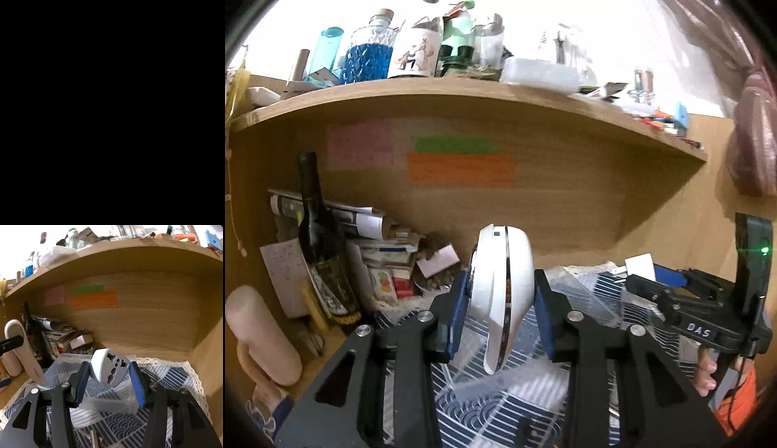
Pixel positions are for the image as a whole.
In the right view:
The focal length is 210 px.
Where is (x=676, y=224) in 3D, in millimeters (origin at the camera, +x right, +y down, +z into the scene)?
(373, 3, 336)

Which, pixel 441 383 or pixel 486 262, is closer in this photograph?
pixel 486 262

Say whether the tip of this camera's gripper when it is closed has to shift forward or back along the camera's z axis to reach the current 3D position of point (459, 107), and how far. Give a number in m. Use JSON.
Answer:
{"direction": "forward", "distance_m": 0.090}

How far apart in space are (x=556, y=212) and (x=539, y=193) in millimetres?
64

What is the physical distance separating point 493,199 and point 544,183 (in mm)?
110

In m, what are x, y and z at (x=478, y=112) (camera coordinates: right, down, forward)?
(-0.030, -0.151, 0.260)

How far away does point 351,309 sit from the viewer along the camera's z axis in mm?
231

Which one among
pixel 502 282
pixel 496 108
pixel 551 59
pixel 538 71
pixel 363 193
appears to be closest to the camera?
pixel 502 282

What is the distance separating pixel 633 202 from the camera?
1.515 feet

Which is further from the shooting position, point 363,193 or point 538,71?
point 363,193

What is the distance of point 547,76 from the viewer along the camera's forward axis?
0.449 ft

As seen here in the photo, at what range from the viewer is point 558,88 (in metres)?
0.146

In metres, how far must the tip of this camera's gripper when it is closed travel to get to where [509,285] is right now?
0.027

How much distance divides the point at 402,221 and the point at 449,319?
0.357 metres

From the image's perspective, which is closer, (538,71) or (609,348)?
(609,348)

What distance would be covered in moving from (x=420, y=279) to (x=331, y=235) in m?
0.186

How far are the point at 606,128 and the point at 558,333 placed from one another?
0.865 feet

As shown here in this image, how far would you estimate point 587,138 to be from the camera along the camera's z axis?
404 mm

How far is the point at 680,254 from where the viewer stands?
1.050 feet

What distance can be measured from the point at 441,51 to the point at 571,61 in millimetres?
251

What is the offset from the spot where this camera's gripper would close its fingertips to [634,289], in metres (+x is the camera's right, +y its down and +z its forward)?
(0.127, 0.029, 0.033)

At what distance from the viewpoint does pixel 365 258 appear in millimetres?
266

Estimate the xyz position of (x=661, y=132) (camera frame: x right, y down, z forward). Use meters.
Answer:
(0.211, -0.119, 0.200)

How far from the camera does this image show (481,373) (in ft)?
0.785

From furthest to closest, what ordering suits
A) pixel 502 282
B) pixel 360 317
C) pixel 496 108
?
pixel 360 317 → pixel 496 108 → pixel 502 282

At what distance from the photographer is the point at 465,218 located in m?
0.417

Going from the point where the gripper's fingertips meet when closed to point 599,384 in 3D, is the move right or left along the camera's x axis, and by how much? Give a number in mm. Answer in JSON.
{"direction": "right", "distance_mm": 28}
